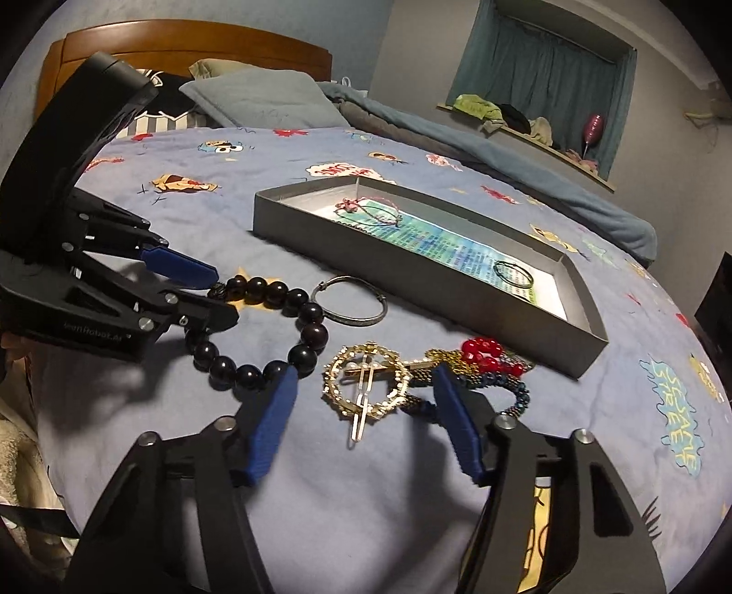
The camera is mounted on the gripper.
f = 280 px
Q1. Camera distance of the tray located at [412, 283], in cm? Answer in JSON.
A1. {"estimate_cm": 18.1}

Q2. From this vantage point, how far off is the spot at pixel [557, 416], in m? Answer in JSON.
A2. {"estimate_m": 0.124}

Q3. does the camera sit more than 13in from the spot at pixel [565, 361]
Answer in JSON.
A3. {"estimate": false}

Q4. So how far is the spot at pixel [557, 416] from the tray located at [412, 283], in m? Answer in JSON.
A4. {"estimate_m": 0.126}

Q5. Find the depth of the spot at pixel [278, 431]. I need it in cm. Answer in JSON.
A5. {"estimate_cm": 8.6}

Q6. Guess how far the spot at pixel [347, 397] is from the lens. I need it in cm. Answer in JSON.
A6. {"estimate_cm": 12.4}

